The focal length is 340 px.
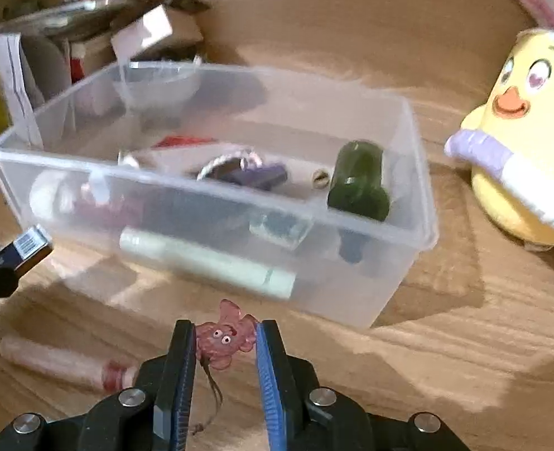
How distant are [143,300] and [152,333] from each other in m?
0.02

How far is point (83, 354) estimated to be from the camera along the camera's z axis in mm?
151

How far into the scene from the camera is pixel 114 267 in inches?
7.73

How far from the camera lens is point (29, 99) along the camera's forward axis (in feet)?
0.84

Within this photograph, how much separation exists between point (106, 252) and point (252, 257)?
10.6 cm

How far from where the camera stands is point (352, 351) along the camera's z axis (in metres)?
0.17

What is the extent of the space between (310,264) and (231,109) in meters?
0.18

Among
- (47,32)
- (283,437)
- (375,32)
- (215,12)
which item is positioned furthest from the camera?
(215,12)

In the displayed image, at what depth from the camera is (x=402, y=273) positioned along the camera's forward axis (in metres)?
0.14

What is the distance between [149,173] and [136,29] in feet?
0.77

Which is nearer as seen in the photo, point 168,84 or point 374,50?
point 168,84

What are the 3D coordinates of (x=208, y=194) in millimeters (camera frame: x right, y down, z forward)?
(-28, -13, 142)

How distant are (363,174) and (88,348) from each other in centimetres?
19.3

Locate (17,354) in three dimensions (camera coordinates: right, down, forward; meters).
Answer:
(-0.133, 0.067, 0.133)

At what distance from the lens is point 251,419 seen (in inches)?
5.49

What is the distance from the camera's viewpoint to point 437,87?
0.31 metres

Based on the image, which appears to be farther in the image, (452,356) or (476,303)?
(476,303)

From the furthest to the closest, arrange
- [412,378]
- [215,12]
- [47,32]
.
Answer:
[215,12] → [47,32] → [412,378]

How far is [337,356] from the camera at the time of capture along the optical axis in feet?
0.55

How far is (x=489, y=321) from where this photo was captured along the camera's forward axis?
18.7cm

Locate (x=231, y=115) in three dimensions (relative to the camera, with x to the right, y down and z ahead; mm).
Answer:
(-37, -94, 284)

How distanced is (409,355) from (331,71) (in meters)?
0.28

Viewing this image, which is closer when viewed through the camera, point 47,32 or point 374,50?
point 47,32
